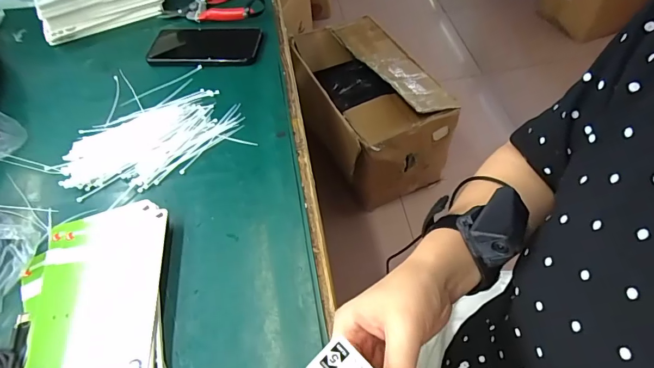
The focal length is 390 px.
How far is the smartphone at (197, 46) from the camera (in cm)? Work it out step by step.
Edges: (150, 46), (259, 46)
Physical size across the view ~ 15.5 cm
Size in pixels = 259 - 150 = 109 px
Distance from the camera = focal length * physical size / size in pixels = 390 * 15.5 / 109 = 55.5 cm
